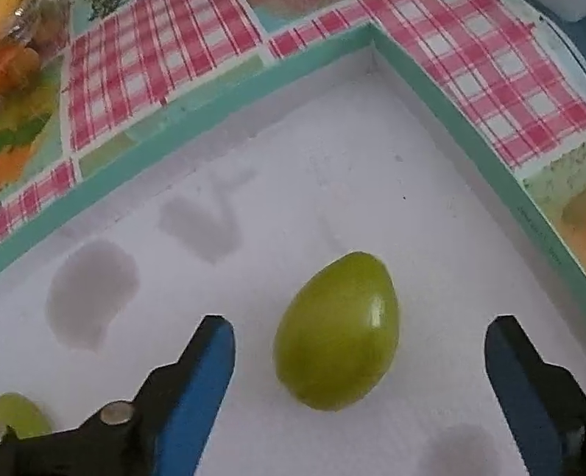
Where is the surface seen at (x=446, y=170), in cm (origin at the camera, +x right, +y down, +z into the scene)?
(6.4, -2.8, 18.0)

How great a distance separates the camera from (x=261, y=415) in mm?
165

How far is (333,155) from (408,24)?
3.31 inches

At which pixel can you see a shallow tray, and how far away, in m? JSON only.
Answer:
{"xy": [433, 113], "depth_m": 0.174}

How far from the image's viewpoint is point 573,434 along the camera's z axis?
6.1 cm

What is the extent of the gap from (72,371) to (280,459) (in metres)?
0.107

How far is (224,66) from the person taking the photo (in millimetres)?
224

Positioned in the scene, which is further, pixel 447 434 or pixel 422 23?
pixel 422 23

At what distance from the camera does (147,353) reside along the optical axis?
0.185 m

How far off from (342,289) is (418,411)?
0.185 feet

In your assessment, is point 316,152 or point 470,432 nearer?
point 470,432

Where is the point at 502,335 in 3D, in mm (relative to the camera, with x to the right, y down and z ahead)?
(47, 23, 93)

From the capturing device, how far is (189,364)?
0.093m

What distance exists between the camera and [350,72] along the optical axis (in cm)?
19.9

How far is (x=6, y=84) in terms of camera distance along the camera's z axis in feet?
0.891

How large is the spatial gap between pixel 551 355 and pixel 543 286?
27mm

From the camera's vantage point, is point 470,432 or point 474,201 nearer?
point 470,432

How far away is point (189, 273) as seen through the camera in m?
0.193
